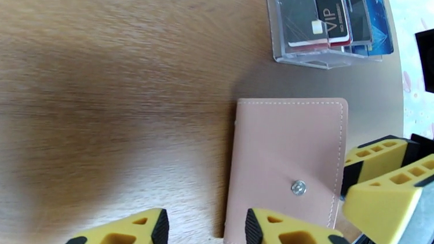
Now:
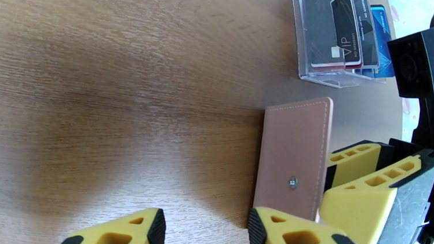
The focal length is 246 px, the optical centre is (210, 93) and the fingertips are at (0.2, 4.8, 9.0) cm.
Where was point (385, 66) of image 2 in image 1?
[380, 41]
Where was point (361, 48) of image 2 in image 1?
[348, 22]
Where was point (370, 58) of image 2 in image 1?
[361, 33]
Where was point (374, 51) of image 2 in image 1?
[366, 25]
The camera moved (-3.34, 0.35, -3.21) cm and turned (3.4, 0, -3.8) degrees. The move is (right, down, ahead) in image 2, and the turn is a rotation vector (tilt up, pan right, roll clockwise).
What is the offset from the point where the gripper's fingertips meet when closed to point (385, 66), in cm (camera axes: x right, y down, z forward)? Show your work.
In image 1: (380, 41)
Lens distortion: small
Without the rotation = (380, 41) rotated by (-3.4, 0, 3.8) degrees = (381, 67)
Shift in x = 381 - 385 = -4 px, too small to triangulate
Depth ≈ 22.6 cm
Right of the camera ≈ 20.5 cm
Down from the camera ≈ -3.2 cm
From the fingertips = (right, down, depth) - fingertips = (20.5, -3.2, 22.6) - (0.2, 4.8, 9.0) = (20.3, -8.0, 13.6) cm
Between the fingers? no
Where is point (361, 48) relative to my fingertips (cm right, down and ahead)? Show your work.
In image 1: (348, 22)
Lens distortion: too large to triangulate
Depth ≈ 21.2 cm
Right of the camera ≈ 15.6 cm
Down from the camera ≈ -4.6 cm
From the fingertips = (right, down, depth) - fingertips = (15.6, -4.6, 21.2) - (0.2, 4.8, 9.0) = (15.4, -9.4, 12.2) cm
Between the fingers? no
